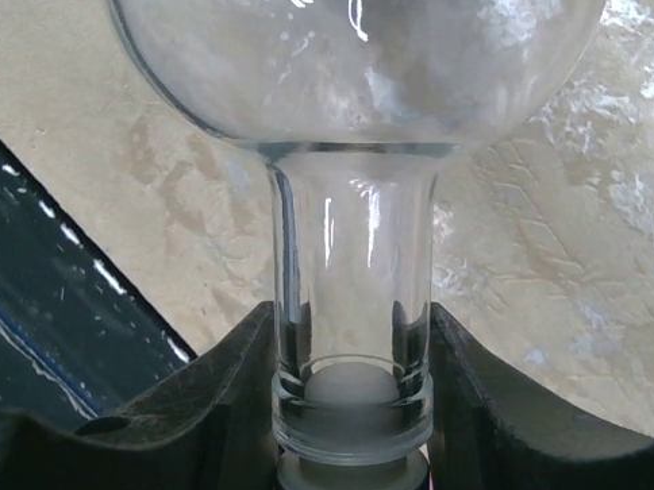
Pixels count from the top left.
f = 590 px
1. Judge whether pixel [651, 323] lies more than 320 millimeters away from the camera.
nope
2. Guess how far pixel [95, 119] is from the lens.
about 226 millimeters
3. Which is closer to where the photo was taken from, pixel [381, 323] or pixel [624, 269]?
pixel [381, 323]
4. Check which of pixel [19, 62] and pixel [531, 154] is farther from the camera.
pixel [19, 62]
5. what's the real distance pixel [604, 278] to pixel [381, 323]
about 117 millimeters
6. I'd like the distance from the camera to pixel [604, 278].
about 204 millimeters
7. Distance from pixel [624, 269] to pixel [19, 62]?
about 234 millimeters
